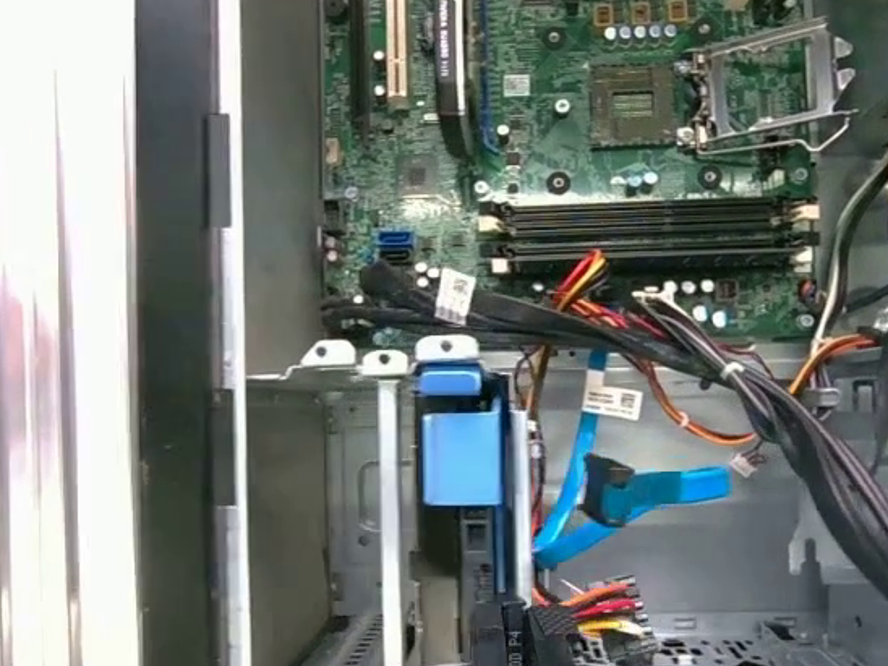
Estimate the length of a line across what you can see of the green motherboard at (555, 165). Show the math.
True size ≈ 24.2 cm
Edges: (324, 165), (811, 165)
Size in the image = 811 - 324 = 487 px
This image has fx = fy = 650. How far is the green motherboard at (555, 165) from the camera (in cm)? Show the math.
Depth = focal length × true size / size in the image = 650 × 24.2 / 487 = 32.3 cm
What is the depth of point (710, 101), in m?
0.311
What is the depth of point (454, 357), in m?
0.180
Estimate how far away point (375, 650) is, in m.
0.274
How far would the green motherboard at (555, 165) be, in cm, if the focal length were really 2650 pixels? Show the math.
Depth = focal length × true size / size in the image = 2650 × 24.2 / 487 = 131.7 cm
